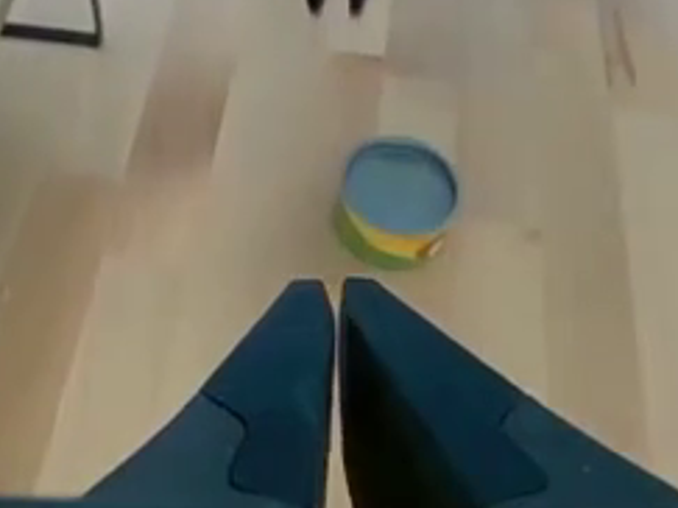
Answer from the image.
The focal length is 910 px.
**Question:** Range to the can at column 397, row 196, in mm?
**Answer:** about 475 mm

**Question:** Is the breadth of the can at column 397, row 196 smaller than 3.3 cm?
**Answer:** no

